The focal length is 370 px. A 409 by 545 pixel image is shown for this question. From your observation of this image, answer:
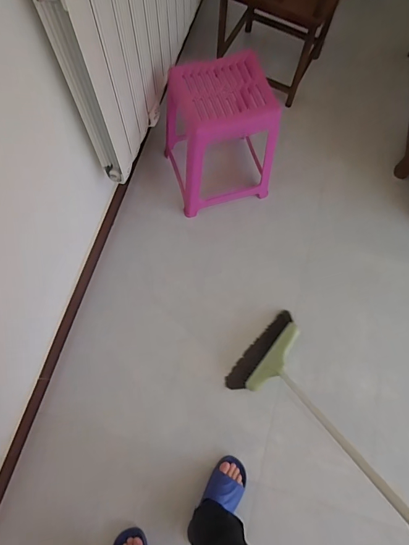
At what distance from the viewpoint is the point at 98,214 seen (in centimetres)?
134.0

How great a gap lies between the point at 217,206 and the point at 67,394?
91.3cm

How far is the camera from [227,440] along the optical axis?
1.259 m

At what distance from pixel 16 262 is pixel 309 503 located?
120.7cm

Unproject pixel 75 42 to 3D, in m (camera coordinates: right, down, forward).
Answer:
(-0.266, -0.472, 0.753)

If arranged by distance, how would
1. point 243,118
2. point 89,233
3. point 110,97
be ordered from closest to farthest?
1. point 110,97
2. point 243,118
3. point 89,233

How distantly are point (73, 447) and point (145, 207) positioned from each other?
0.953 m

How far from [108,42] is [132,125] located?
1.026 ft

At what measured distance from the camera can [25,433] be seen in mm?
1227

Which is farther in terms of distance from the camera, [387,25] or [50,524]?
[387,25]

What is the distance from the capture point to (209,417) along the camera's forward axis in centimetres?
127.5

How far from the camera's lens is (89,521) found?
3.925 ft

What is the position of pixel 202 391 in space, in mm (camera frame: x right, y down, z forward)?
(-5, 420, 1294)

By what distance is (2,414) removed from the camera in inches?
42.14

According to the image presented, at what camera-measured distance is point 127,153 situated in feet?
3.918

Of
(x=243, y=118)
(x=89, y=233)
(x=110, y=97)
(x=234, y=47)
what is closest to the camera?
(x=110, y=97)

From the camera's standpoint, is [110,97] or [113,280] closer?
[110,97]

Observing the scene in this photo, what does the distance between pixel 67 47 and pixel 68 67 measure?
0.186 ft

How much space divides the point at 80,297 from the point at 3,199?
50.0cm

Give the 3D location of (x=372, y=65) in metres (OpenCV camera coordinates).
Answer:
(0.934, -1.146, 2.031)

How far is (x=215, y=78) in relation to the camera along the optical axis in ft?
3.807

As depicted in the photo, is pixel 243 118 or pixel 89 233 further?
pixel 89 233

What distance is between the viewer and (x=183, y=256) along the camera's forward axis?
1.456m
